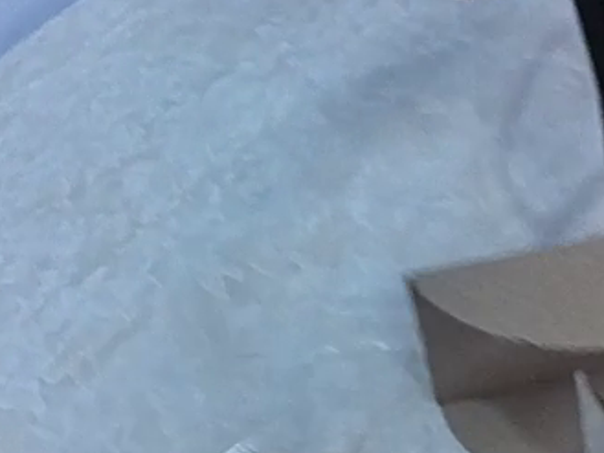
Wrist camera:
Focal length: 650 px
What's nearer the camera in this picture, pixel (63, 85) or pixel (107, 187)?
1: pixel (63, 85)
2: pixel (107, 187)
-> 2: pixel (107, 187)
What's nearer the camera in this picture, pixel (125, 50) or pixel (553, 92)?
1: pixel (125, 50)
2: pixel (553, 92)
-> 2: pixel (553, 92)
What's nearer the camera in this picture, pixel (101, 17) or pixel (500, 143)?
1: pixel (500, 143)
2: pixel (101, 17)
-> 1: pixel (500, 143)
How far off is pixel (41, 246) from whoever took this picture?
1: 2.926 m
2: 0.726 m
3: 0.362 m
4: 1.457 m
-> 3: 0.362 m
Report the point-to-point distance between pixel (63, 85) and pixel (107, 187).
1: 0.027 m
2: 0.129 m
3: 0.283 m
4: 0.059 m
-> 2: 0.129 m
